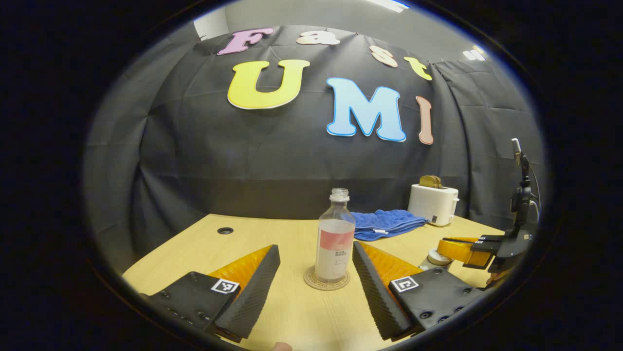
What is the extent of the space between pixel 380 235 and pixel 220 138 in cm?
71.2

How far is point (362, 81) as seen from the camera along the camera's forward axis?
0.588 meters

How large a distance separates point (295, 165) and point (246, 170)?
0.623 ft

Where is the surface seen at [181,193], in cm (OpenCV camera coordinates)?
(-58.7, 7.9, 51.4)

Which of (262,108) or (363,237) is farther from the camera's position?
(262,108)

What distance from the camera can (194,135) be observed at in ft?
1.673

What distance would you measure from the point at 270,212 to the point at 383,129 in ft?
2.027

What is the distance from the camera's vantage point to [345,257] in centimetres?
22.7

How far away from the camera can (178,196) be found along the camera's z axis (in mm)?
512

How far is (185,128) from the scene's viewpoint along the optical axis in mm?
498

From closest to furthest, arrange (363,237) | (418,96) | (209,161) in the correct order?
(363,237), (209,161), (418,96)

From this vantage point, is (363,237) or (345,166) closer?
(363,237)

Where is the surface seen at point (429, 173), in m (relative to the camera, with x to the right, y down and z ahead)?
(0.631, -0.030, 0.665)

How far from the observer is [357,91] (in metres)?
0.586

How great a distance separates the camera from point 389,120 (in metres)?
0.610

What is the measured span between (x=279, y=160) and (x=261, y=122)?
0.616ft

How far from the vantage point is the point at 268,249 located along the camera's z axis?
0.128 meters

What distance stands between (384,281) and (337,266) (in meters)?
0.184

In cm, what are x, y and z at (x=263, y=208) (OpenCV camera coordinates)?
(-18.9, 13.3, 57.3)

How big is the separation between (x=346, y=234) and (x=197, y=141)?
2.201 feet

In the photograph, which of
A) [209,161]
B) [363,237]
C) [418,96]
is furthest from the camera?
[418,96]

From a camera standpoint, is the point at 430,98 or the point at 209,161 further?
the point at 430,98

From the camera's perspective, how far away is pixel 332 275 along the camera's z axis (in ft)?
0.753
